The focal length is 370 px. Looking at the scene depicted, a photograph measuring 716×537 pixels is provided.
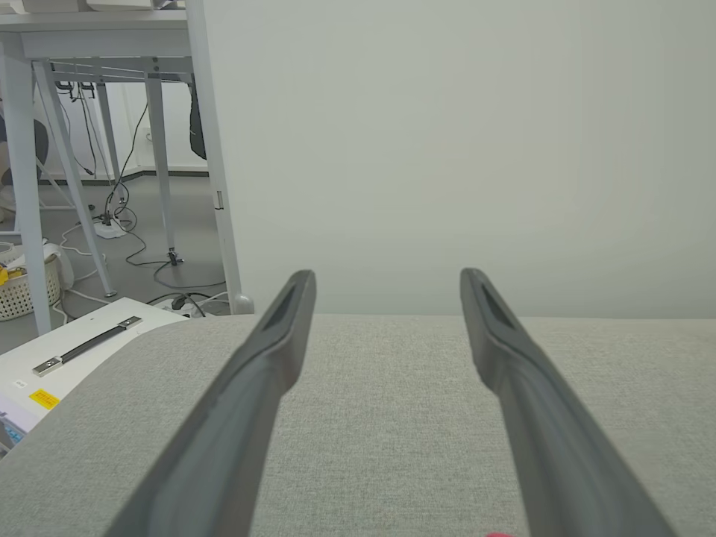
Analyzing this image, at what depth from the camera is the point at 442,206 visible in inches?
21.28

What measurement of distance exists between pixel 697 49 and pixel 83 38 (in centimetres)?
99.8

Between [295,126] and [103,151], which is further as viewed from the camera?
[103,151]

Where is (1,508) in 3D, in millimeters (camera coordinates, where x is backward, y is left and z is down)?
(-239, 237, 160)

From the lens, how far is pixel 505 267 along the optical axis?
0.576 metres

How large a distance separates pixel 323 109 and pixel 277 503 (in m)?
0.448

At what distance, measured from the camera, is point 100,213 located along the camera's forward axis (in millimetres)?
1794

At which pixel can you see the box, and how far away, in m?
[68, 359], 0.646 m

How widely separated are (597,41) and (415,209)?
1.041 ft

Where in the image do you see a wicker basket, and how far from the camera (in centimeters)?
(8, 286), 97.6 centimeters

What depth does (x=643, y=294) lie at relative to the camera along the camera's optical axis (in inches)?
22.81

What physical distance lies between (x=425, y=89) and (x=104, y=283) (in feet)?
3.784

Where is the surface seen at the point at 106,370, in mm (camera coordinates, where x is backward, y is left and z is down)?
(-376, 254, 103)

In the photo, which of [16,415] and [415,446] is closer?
[415,446]

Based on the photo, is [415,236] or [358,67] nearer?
[358,67]

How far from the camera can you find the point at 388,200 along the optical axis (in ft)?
1.777

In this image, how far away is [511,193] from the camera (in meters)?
0.525

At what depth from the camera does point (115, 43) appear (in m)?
0.674

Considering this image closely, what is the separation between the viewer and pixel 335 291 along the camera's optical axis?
0.615 metres
